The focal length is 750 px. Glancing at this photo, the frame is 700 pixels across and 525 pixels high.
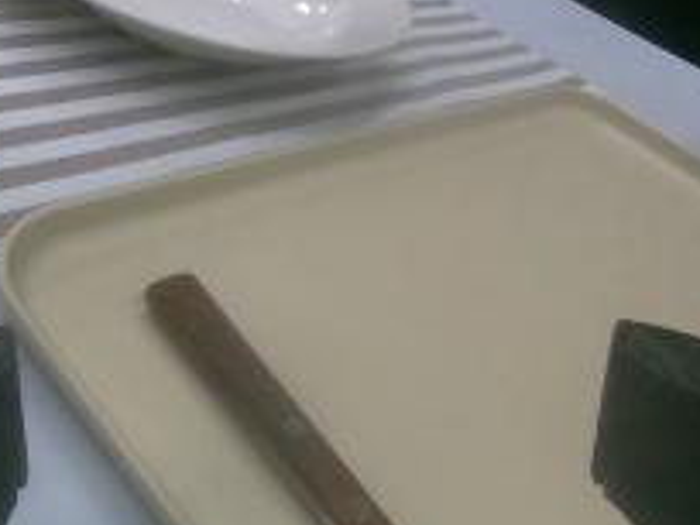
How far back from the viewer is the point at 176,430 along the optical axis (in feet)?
0.620

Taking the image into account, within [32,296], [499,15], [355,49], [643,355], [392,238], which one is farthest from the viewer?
[499,15]

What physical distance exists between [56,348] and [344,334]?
9.2 cm

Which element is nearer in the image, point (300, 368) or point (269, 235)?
point (300, 368)

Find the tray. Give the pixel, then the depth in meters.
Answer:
(571, 252), 0.335 meters

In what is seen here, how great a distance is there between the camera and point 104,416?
173 millimetres

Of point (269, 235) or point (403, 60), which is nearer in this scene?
point (269, 235)

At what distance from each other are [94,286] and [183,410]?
5.1 centimetres

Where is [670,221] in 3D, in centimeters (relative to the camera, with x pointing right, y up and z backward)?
(15.4, 1.9, -39.2)

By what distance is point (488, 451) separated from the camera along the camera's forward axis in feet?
0.740

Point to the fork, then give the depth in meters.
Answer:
(283,423), 0.193 meters

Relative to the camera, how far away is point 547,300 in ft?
0.982

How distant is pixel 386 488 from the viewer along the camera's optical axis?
200mm

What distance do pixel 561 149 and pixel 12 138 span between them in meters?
0.276

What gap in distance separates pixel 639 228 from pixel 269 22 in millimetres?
215

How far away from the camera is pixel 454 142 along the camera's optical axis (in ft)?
1.237

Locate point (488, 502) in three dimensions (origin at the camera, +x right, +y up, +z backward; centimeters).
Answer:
(3.8, -6.7, -21.0)

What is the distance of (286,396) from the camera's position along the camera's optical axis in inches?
7.89

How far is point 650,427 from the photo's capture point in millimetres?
90
